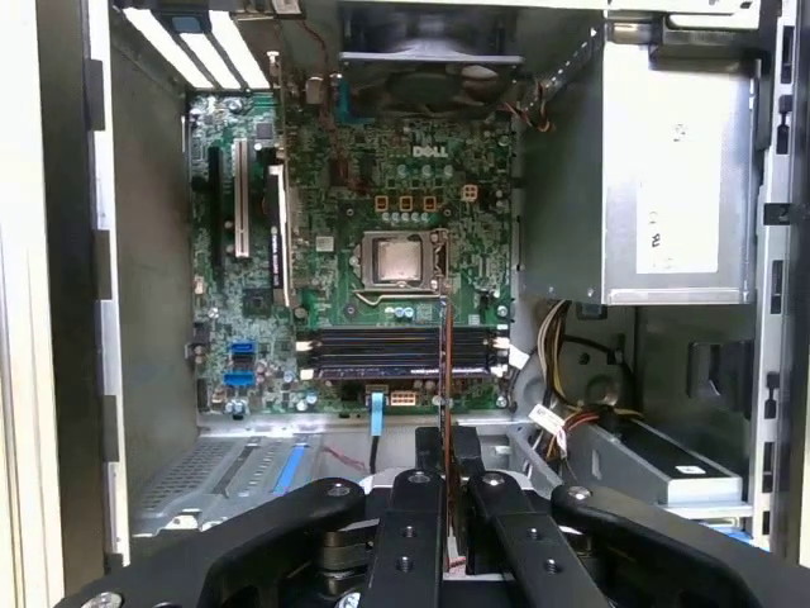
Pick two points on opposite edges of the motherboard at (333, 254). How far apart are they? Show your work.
Real size ≈ 24.4 cm
Opposite edges: (193, 254), (511, 255)
Size in the image = sqrt((511 - 193)^2 + (255 - 254)^2) = 318 px
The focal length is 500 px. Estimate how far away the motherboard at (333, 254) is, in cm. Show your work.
Distance from the camera = focal length * real size / size in the image = 500 * 24.4 / 318 = 38.4 cm
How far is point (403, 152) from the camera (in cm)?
38.4
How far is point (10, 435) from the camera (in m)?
0.223
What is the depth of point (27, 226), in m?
0.219
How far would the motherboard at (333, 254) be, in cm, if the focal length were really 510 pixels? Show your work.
Distance from the camera = focal length * real size / size in the image = 510 * 24.4 / 318 = 39.1 cm
